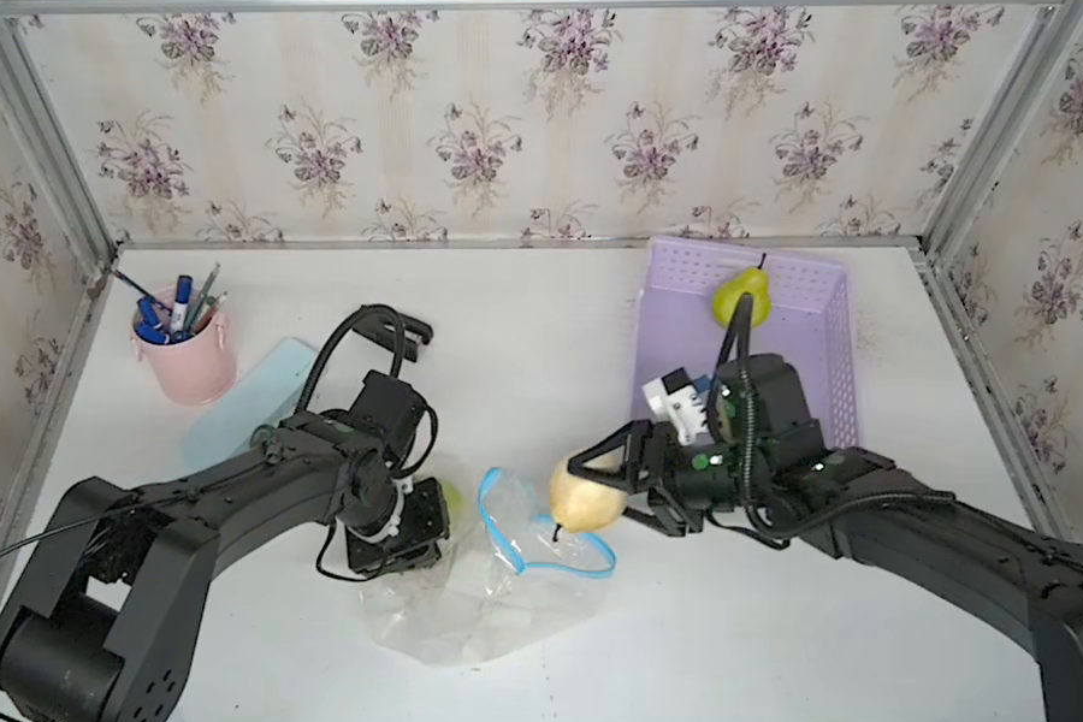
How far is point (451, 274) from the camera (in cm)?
121.6
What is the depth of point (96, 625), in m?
0.482
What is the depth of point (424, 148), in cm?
115.6
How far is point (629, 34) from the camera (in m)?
1.050
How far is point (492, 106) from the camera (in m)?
1.116
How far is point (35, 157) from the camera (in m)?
1.102
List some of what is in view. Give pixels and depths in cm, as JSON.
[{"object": "pink pen cup", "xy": [196, 367], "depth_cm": 102.8}, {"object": "blue pen", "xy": [184, 284], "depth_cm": 101.7}]
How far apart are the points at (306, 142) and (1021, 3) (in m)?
0.870
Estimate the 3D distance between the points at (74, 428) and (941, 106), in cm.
113.7
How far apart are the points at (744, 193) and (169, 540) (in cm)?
95.7
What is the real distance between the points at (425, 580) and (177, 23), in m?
0.687
